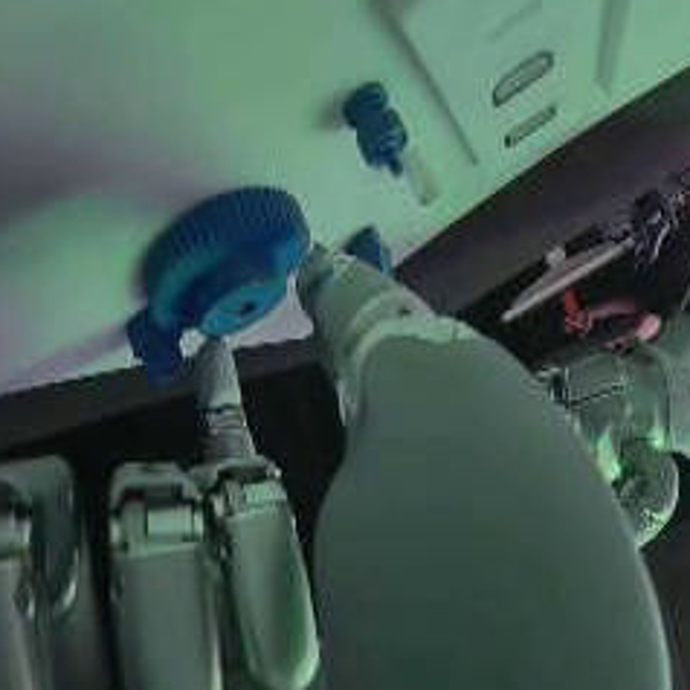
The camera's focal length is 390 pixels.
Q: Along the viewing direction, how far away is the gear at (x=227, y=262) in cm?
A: 12.3 centimetres
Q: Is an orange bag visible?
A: no
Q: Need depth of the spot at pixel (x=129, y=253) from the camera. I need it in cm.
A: 10.8 centimetres
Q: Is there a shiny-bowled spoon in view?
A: no
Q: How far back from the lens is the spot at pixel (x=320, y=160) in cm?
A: 12.5 centimetres
